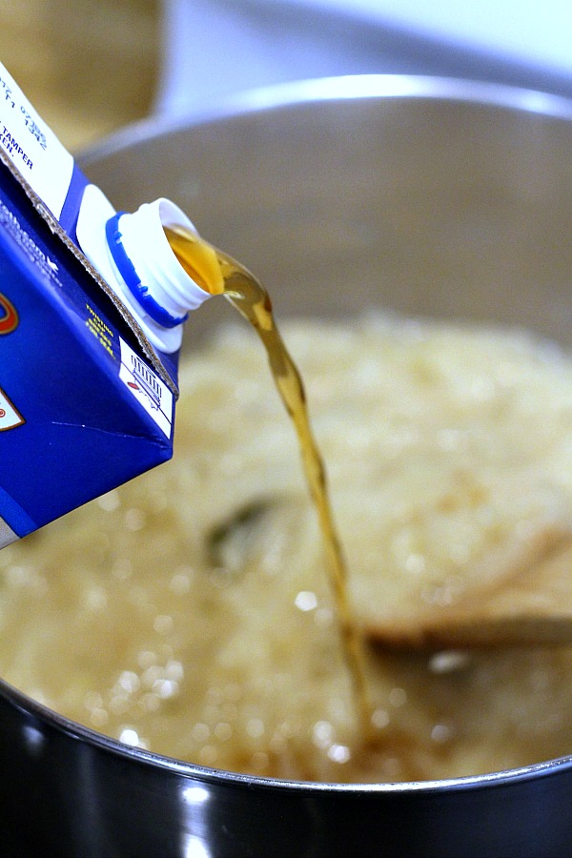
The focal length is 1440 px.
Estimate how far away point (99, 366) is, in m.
0.268
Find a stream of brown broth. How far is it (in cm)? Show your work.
Pixel: (295, 403)
Edge pixels: (195, 235), (367, 735)
Apparent size = sqrt((367 - 195)**2 + (735 - 235)**2) = 529 px
True size ~ 13.9 cm
Depth = focal length * true size / apparent size = 1440 * 13.9 / 529 = 37.8 cm
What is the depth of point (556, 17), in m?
0.437
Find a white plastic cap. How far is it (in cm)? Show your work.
Pixel: (141, 263)
Edge pixels: (93, 185), (181, 339)
Apparent size = sqrt((181 - 93)**2 + (339 - 185)**2) = 177 px
True size ~ 3.6 cm
Depth = focal length * true size / apparent size = 1440 * 3.6 / 177 = 29.3 cm
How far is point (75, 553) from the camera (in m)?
0.482
